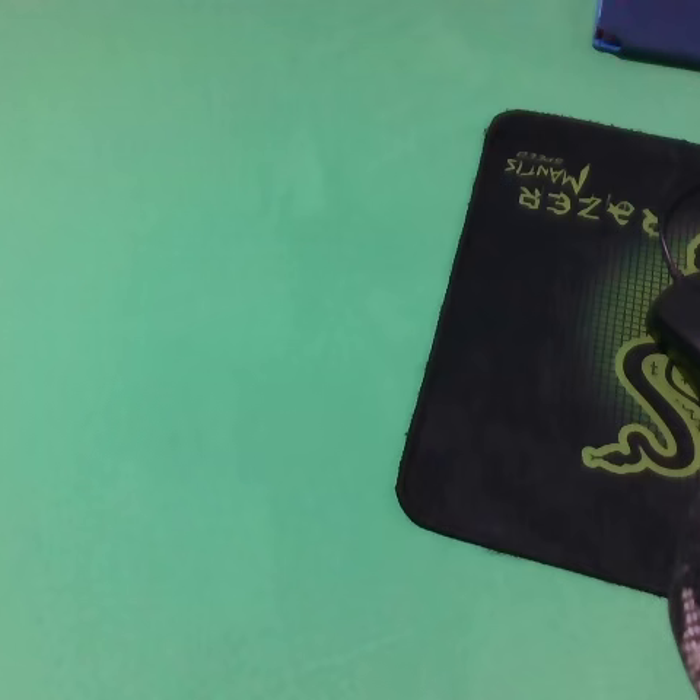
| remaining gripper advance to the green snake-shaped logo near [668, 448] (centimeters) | 23 |
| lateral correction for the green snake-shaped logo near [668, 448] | right |
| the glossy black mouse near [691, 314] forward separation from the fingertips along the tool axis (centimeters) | 28 |
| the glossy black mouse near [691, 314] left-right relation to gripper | right |
